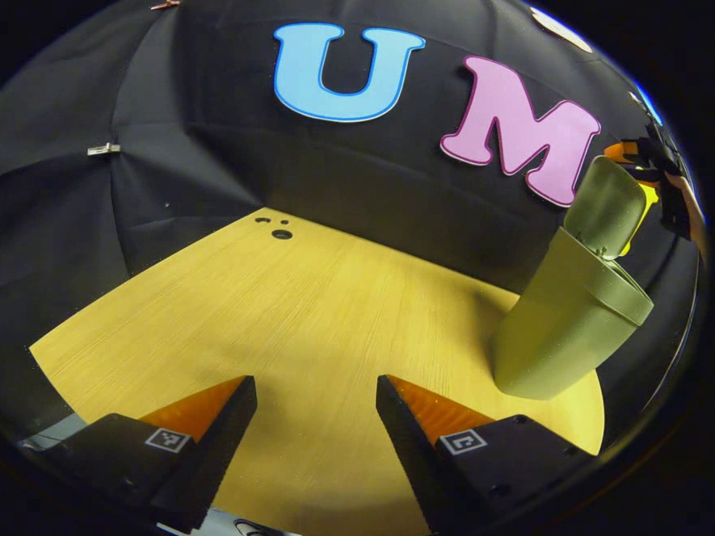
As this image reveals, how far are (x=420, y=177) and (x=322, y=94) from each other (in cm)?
30.7

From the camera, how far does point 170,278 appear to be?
385mm

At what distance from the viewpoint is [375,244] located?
0.78 m

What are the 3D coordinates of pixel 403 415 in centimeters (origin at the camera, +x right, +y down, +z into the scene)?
(2.6, 8.1, 10.7)

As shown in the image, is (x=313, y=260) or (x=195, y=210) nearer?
(x=313, y=260)

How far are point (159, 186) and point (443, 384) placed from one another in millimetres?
894

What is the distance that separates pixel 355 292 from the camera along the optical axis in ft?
1.73

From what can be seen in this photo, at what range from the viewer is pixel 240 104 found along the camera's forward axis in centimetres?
48.3

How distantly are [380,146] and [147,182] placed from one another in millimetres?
657

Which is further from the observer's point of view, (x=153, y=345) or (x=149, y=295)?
(x=149, y=295)

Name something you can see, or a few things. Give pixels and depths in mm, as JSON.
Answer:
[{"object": "wooden desktop", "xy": [295, 325], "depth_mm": 398}]

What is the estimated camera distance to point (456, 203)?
56.5 cm

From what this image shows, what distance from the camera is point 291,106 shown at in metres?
0.48

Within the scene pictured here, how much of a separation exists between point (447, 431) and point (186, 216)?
85.4 centimetres

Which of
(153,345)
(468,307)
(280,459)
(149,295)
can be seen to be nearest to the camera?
(280,459)

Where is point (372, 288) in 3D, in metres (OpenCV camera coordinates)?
(0.034, 0.050, 0.558)

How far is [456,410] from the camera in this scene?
4.14 inches

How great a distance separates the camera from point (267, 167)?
0.61m
